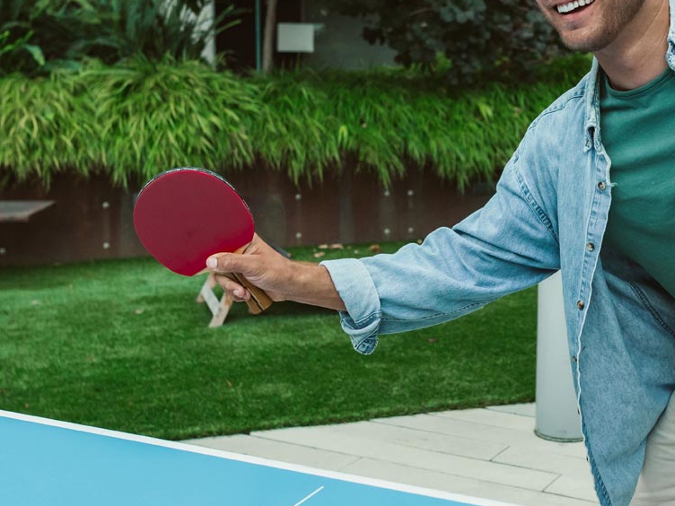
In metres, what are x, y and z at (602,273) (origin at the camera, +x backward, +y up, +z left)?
(-2.27, -0.04, -0.52)

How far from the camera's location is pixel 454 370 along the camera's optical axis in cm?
545

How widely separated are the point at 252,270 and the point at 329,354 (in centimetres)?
351

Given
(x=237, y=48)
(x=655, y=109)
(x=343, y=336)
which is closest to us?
(x=655, y=109)

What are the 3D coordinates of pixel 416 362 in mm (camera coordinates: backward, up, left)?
(-5584, -514, -374)

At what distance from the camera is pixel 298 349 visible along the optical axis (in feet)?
19.1

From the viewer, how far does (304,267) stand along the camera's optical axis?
228cm

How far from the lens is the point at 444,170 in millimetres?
8545

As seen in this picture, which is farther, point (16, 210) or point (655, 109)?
point (16, 210)

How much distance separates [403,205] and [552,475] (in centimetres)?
470

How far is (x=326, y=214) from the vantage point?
28.3 feet

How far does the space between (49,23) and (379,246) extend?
2.93 m

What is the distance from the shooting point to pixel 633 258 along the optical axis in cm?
227

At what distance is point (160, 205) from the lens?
2.18 m

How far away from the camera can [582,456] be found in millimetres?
4352

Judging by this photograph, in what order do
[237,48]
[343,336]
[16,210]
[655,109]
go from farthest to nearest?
1. [237,48]
2. [16,210]
3. [343,336]
4. [655,109]

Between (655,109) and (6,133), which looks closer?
(655,109)

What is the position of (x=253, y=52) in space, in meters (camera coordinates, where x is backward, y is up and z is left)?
(-12.12, 2.04, 0.84)

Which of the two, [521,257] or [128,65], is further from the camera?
[128,65]

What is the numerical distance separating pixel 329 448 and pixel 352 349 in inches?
57.9

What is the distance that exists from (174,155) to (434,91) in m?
2.09

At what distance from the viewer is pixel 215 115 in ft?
26.9

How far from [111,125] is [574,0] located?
6.30 m
